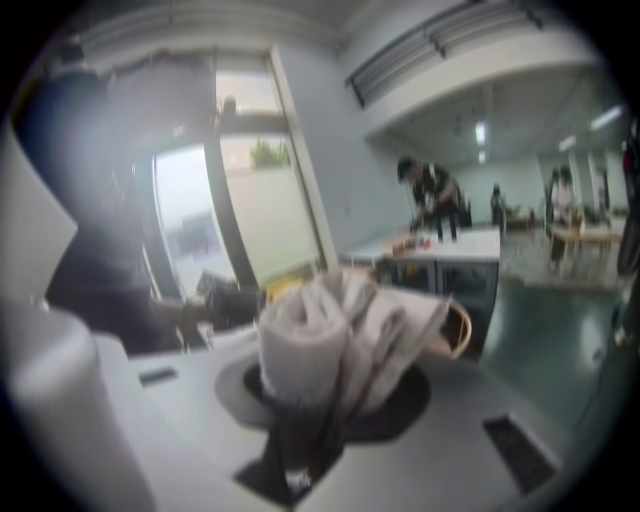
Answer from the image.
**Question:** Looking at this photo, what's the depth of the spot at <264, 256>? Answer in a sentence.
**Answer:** The camera is 167 cm from the spot at <264, 256>.

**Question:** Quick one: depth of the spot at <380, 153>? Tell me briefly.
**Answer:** Close to 234 cm.

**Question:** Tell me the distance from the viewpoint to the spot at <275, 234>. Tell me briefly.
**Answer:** 174 cm from the camera.

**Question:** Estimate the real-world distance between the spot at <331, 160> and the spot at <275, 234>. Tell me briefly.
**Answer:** Around 118 cm.

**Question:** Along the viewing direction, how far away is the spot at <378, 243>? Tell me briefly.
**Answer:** Looks like 177 cm.

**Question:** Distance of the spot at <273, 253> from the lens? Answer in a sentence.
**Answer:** It's 173 cm away.

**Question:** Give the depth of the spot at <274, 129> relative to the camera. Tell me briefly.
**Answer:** Close to 162 cm.

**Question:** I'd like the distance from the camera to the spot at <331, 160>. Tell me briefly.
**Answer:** About 174 cm.

